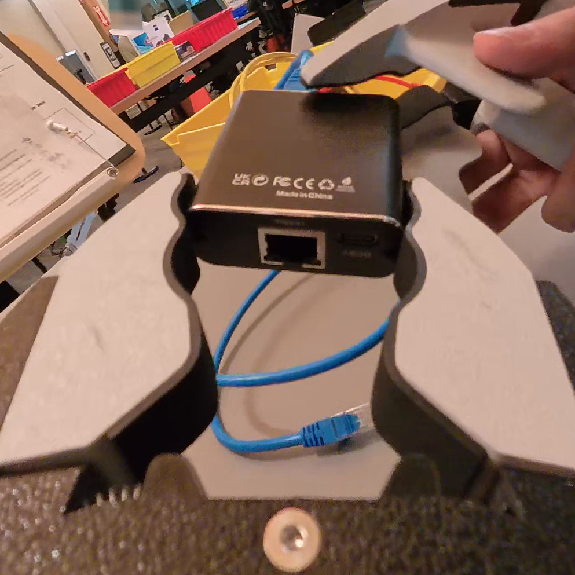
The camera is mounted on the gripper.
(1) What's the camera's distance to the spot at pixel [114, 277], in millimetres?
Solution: Relative to the camera, the spot at pixel [114, 277] sits at a depth of 91 millimetres.
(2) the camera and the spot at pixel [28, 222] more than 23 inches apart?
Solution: no
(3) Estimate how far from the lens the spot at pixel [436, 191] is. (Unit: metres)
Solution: The depth of the spot at pixel [436, 191] is 0.114 metres.
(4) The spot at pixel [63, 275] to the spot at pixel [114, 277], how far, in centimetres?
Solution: The spot at pixel [63, 275] and the spot at pixel [114, 277] sit about 1.0 centimetres from each other.
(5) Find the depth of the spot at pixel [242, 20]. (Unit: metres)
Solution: The estimated depth of the spot at pixel [242, 20] from the camera is 4.388 metres.
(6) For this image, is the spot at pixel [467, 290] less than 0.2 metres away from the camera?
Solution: yes
